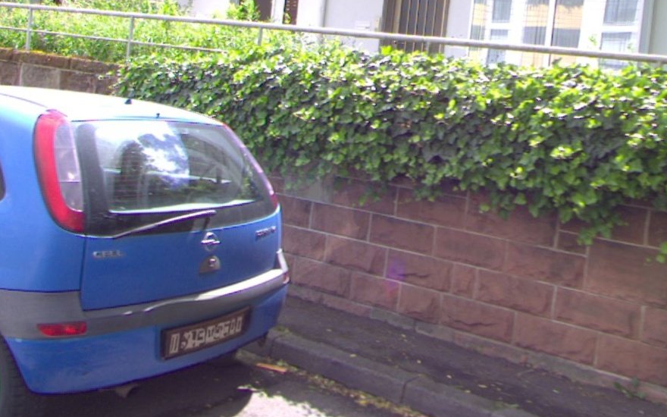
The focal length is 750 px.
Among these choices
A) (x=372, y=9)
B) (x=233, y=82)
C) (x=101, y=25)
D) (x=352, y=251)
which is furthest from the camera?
(x=372, y=9)

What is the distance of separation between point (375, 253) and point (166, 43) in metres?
2.96

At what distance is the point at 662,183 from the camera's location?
3.73 m

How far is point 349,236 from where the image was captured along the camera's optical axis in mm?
5198

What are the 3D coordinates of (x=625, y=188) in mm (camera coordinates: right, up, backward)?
(1536, 99, -3801)

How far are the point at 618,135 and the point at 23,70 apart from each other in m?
5.73

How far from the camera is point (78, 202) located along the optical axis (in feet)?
10.3

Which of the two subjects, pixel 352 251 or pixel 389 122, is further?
pixel 352 251

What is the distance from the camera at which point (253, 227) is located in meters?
3.77

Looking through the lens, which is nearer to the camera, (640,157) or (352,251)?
(640,157)

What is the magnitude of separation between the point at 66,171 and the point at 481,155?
2236 mm

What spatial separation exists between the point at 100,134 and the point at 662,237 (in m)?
2.90

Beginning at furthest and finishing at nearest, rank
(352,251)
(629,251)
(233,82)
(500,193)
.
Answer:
1. (233,82)
2. (352,251)
3. (500,193)
4. (629,251)

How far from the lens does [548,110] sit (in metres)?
4.14

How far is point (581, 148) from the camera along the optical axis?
13.0 ft

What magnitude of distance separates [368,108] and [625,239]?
69.8 inches

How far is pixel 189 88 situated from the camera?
19.1ft

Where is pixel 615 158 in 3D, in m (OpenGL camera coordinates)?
(1.54, 0.26, -3.94)

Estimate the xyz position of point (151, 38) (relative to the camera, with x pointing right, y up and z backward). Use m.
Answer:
(-1.59, 1.45, -6.69)

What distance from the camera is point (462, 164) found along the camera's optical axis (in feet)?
14.4

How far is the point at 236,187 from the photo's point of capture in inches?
162

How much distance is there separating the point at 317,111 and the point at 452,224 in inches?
45.2
